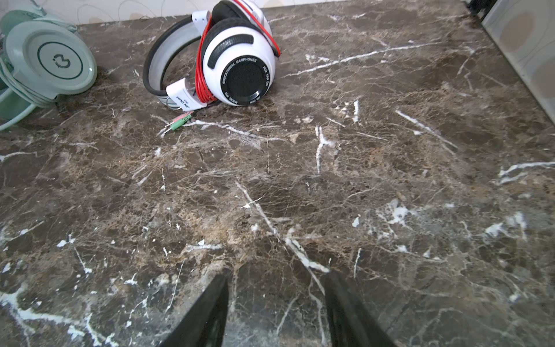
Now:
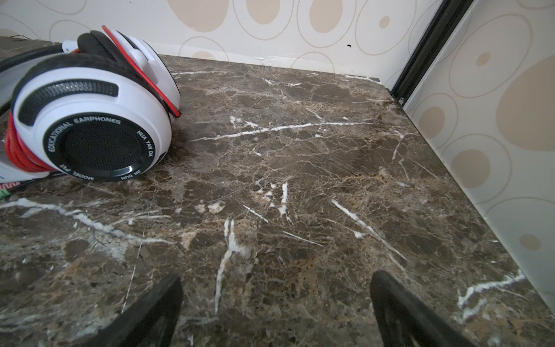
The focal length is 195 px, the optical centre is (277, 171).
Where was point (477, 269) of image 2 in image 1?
[525, 154]
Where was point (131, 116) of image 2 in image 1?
[261, 56]
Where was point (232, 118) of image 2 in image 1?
[307, 56]
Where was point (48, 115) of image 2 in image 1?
[223, 60]
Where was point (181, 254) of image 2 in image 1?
[292, 145]
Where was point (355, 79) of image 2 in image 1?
out of view
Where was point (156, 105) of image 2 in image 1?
[269, 48]
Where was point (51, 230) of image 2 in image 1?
[218, 135]
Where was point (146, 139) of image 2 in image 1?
[267, 72]
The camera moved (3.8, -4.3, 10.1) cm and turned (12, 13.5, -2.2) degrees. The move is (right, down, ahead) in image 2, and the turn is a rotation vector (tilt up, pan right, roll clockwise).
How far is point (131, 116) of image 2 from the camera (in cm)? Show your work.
Match in image 1: (261, 56)
Lens distortion: small, but non-square pixels can throw off triangulation
Depth by eye ~ 15.0 cm
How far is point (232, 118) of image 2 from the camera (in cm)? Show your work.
Match in image 1: (307, 56)
Lens distortion: small, but non-square pixels can throw off triangulation
Depth by eye ~ 28.2 cm
